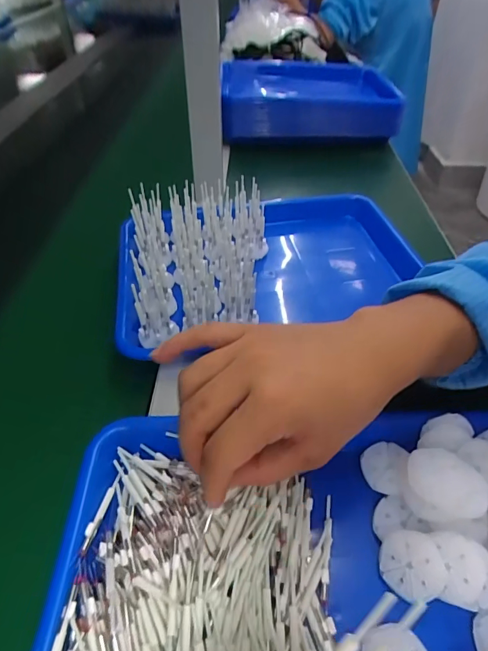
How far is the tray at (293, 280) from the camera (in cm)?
46.8
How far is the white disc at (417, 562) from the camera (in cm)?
25.4
